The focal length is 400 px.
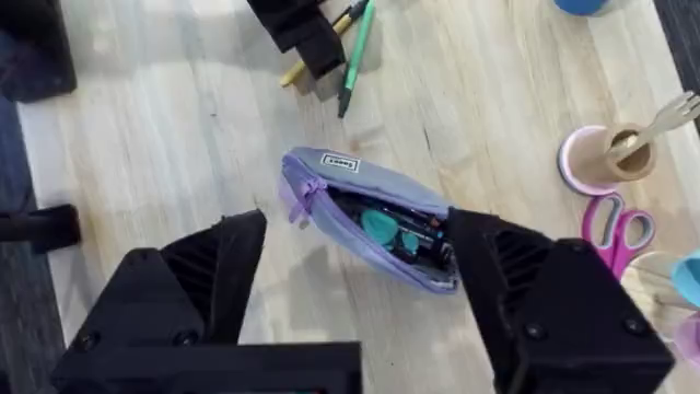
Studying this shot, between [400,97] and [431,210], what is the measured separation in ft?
0.532

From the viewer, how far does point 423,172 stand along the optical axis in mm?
466

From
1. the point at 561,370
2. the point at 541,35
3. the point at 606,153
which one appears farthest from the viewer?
the point at 541,35

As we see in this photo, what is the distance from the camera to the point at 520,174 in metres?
0.468

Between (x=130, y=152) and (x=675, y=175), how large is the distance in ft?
2.094

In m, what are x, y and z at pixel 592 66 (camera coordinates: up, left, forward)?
(0.151, -0.286, 0.482)

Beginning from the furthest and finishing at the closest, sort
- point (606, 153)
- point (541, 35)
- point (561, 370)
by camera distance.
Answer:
point (541, 35)
point (606, 153)
point (561, 370)

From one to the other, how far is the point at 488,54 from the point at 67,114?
499 mm

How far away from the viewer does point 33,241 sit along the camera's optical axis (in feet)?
1.374

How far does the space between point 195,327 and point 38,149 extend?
478 millimetres

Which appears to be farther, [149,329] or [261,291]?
[261,291]

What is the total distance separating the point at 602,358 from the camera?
0.100m

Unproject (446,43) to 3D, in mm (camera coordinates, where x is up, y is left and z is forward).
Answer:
(178, -110, 480)

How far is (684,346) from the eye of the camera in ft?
1.355

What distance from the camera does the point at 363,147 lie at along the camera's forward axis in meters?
0.466

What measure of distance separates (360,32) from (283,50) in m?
0.116

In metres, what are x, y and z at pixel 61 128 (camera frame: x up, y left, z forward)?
(0.073, 0.339, 0.461)

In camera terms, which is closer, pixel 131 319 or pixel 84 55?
pixel 131 319

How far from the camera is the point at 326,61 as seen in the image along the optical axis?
1.340 feet

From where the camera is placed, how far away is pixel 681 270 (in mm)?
390

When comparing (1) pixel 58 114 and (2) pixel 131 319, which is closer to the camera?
(2) pixel 131 319

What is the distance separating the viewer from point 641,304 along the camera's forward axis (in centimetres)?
45.1

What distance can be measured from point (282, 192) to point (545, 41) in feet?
1.189
